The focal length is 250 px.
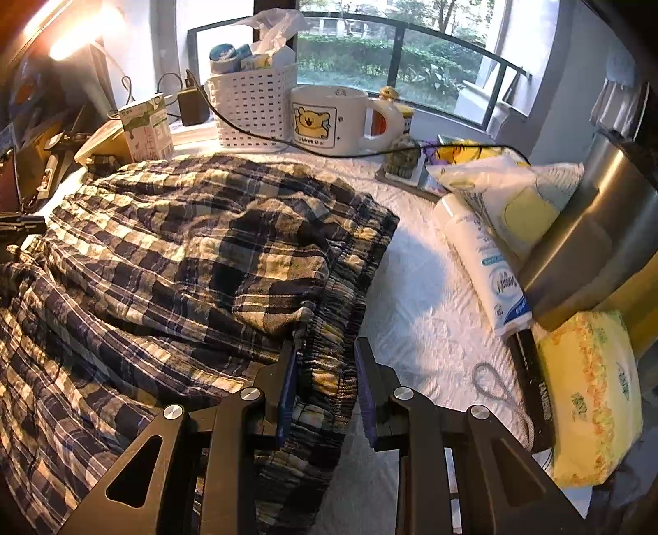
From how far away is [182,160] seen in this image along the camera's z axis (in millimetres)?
233

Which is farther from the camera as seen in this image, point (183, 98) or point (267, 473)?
point (183, 98)

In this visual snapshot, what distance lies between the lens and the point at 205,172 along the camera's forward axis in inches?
8.00

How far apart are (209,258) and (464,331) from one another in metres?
0.17

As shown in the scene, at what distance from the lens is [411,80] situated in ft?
4.29

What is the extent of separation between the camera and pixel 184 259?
16.0 cm

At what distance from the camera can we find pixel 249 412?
0.226ft

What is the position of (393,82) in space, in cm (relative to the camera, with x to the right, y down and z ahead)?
(46.6, -137.6, 130.2)

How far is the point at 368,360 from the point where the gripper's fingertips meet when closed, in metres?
0.04

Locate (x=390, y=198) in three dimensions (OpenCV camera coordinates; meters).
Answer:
(0.062, -0.082, 0.233)

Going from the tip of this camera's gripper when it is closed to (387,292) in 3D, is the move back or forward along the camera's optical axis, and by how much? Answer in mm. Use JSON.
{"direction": "forward", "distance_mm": 38}

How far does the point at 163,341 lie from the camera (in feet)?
0.42

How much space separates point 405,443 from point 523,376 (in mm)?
122

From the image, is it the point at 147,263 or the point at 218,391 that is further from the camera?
the point at 147,263

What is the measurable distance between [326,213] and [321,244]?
33 mm

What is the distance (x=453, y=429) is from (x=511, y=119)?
2.00m

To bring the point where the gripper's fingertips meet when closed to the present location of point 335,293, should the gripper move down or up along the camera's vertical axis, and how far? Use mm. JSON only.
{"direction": "up", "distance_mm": 31}

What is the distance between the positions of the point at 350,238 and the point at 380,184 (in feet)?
0.41

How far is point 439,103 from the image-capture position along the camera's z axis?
4.714ft

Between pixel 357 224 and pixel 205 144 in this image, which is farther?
pixel 205 144

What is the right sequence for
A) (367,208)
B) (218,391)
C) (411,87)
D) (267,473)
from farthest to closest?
(411,87) > (367,208) > (218,391) > (267,473)

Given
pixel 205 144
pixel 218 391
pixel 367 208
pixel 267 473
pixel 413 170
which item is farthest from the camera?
pixel 205 144

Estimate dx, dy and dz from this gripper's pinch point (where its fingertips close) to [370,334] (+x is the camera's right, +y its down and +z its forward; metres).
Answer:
(0.026, -0.005, 0.019)

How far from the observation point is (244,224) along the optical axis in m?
0.16

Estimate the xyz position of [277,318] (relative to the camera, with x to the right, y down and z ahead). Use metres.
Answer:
(-0.024, 0.018, 0.123)

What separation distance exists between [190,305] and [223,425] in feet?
0.32

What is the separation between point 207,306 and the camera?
138 millimetres
